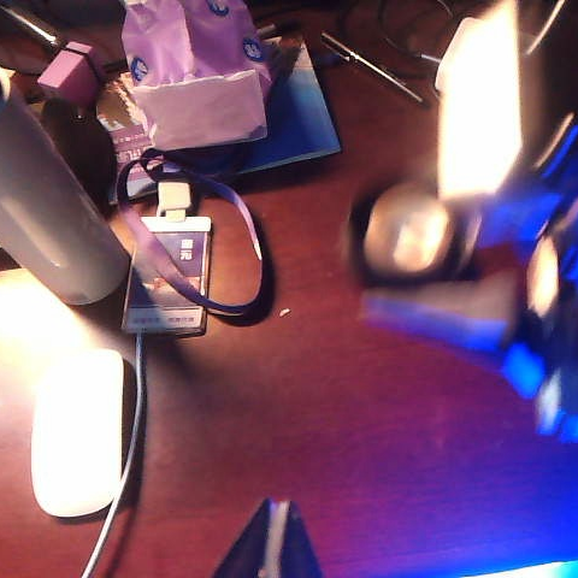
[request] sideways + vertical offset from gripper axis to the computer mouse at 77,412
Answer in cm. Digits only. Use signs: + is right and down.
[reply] -16.5, 17.5
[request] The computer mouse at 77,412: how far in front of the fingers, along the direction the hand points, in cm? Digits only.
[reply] 22.1
